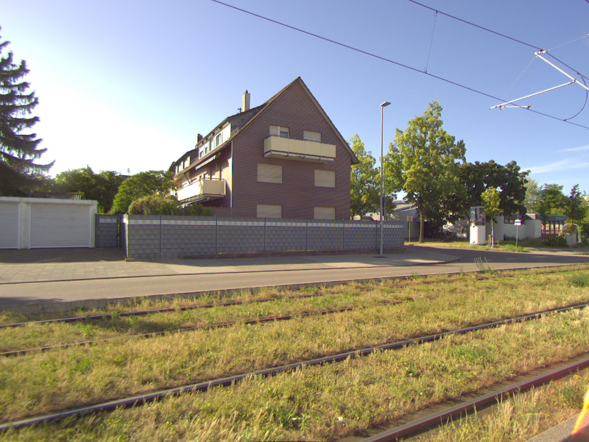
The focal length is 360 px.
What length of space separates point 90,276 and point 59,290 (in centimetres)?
244

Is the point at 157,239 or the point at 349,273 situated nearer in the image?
the point at 349,273

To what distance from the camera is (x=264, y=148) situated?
2483 cm

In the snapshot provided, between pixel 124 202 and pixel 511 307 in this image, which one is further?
pixel 124 202

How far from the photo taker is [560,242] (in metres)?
34.6

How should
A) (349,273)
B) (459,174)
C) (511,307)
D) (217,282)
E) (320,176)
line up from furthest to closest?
(459,174), (320,176), (349,273), (217,282), (511,307)

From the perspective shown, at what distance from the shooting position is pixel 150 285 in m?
9.26

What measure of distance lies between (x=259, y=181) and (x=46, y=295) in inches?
711

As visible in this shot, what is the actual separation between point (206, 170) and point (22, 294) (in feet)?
72.9

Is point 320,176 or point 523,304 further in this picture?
point 320,176

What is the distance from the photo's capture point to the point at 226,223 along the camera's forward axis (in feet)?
56.7

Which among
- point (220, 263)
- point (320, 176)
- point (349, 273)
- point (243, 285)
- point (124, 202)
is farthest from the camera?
point (124, 202)

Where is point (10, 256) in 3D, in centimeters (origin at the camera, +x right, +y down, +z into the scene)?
(-1130, 137, 1432)

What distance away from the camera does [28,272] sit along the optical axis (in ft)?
36.1

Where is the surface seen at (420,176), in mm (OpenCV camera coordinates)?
(12553, -4282, 36337)

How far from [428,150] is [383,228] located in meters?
18.7

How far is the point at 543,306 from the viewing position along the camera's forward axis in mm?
7326

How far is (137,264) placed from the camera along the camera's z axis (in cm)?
1358

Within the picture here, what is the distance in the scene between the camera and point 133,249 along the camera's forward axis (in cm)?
1524

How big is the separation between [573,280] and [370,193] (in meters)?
37.0

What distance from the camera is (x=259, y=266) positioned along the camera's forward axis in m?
13.9

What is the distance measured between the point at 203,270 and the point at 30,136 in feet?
101

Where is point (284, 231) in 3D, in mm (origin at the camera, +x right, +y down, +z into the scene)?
(-525, 534, 18952)
